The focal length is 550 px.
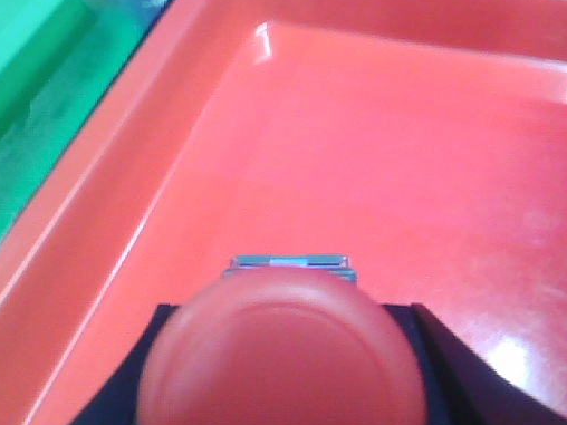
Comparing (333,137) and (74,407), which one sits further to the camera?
(333,137)

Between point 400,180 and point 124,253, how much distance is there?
110 millimetres

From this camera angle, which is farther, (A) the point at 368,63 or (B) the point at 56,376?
(A) the point at 368,63

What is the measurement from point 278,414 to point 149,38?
19.2 centimetres

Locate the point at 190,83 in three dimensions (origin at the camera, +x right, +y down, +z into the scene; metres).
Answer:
(-0.039, -0.054, 0.230)

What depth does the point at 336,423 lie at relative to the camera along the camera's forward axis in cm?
7.3

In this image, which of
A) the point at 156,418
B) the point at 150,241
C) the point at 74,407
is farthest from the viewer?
the point at 150,241

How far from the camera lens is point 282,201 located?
21.8 cm

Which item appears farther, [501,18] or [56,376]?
[501,18]

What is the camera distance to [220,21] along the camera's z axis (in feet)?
0.80

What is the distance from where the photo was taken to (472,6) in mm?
228

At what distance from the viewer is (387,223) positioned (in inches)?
8.19

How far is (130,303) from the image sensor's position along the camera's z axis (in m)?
0.20

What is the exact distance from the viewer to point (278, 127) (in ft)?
0.78

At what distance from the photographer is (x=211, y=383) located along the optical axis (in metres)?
0.07

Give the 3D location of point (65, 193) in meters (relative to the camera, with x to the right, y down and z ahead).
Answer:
(-0.075, -0.007, 0.192)

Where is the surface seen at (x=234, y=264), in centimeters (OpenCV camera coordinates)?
(-1.6, 1.7, 18.4)

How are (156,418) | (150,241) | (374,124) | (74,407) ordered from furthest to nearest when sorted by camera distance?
(374,124)
(150,241)
(74,407)
(156,418)

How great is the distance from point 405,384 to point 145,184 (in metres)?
0.16

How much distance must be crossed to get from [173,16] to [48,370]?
0.15 m

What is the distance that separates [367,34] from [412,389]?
0.21 m

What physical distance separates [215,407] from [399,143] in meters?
0.17

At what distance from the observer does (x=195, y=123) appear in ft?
0.77
